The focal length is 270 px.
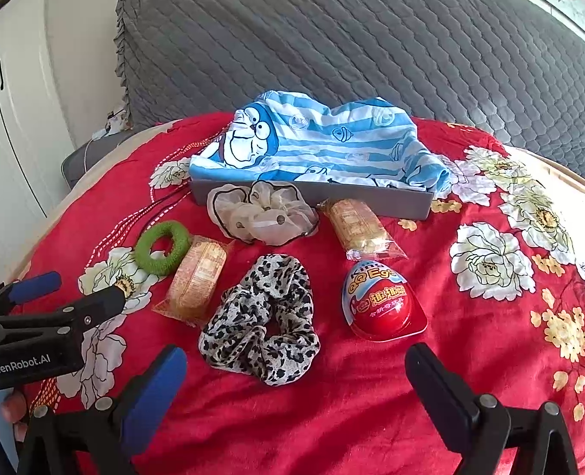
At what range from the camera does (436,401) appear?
0.069 m

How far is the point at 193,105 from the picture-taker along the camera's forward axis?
69.7 cm

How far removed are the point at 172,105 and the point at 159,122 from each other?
0.078 metres

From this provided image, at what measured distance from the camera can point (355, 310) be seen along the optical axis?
0.174 m

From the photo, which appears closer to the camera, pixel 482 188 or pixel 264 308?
pixel 264 308

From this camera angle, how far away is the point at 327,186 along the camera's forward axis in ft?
0.930

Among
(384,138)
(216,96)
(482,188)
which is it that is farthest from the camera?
(216,96)

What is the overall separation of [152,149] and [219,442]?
0.533 metres

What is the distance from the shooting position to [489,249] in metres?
0.223

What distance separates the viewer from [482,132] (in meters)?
0.466

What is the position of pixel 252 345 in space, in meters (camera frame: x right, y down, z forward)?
(-0.026, 0.068, 0.157)

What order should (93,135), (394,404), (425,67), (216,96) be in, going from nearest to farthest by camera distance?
1. (394,404)
2. (425,67)
3. (216,96)
4. (93,135)

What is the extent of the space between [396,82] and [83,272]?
767 millimetres

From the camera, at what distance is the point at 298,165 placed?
1.240 ft

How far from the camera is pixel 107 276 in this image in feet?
0.821

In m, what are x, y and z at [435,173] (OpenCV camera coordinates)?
(0.147, -0.071, 0.241)

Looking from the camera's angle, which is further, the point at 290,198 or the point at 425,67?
the point at 425,67

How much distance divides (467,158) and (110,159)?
2.620ft

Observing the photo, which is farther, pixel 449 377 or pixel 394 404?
pixel 394 404

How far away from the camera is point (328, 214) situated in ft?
0.890

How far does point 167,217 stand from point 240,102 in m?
0.505

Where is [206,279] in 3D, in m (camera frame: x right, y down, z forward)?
(-0.078, 0.037, 0.227)

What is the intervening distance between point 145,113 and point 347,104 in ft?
2.273
